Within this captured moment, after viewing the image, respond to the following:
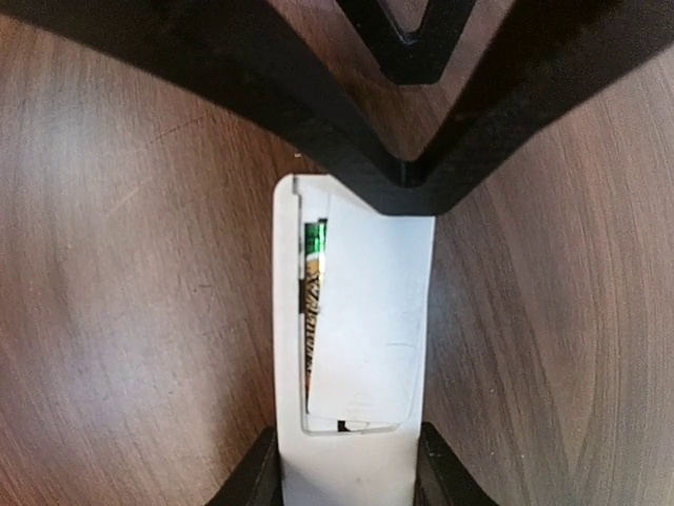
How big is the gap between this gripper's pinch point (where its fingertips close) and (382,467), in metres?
0.018

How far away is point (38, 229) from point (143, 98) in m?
0.053

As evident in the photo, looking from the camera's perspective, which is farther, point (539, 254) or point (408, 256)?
point (539, 254)

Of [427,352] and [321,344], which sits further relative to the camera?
[427,352]

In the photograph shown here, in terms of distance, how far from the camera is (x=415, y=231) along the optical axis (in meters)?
0.077

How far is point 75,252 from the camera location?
0.283 ft

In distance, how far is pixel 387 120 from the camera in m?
0.102

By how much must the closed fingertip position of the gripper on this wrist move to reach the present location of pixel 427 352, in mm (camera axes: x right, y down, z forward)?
(24, -24, 10)

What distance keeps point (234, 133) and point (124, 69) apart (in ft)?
0.152

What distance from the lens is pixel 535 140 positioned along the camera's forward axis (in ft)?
0.362

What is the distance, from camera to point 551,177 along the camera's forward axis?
111 mm

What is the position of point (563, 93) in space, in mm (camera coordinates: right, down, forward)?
(23, -17, 30)

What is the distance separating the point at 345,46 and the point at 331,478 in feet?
0.402

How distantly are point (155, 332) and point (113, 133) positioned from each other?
6.1 centimetres

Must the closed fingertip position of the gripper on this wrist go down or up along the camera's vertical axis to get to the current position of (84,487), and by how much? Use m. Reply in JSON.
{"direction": "down", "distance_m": 0.028}

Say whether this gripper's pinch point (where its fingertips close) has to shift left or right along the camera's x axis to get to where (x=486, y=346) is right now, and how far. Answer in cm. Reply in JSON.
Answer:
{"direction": "right", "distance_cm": 4.4}

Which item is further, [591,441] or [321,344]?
[591,441]

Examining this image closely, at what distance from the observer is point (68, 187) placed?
0.086 m

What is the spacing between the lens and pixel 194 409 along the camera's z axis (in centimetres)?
9.1

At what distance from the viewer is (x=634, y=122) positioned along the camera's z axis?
0.121 metres

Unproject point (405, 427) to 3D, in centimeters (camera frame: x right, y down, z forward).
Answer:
(1.5, 4.2, 7.8)

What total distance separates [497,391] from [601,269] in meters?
0.064

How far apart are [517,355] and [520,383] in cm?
1.1

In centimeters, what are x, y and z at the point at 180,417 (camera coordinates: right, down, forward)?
(-4.8, 4.9, 9.0)

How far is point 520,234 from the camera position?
0.355 feet
